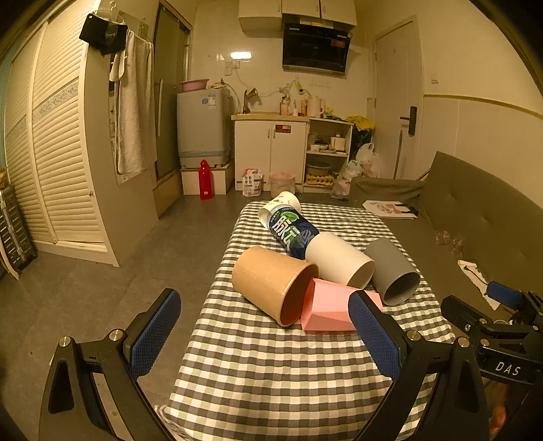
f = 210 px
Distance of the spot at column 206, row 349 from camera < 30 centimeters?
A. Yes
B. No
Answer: A
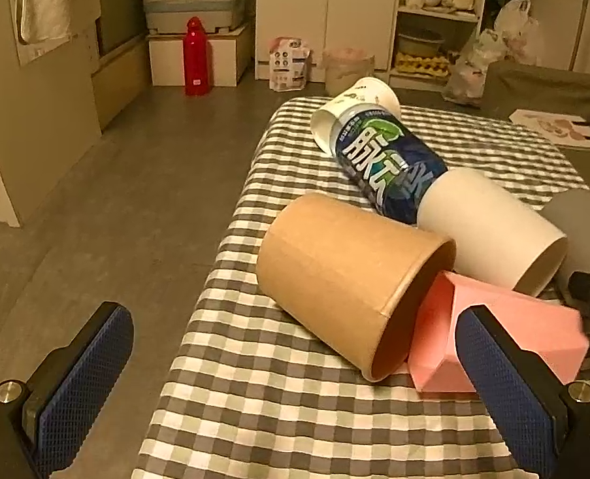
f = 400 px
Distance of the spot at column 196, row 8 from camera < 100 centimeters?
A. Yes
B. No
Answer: B
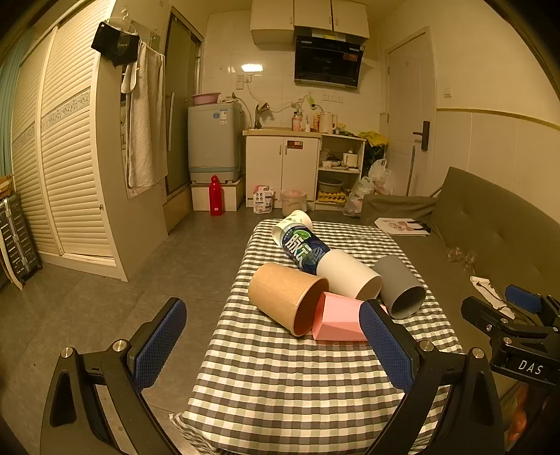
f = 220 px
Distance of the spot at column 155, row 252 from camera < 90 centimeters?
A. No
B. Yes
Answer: A
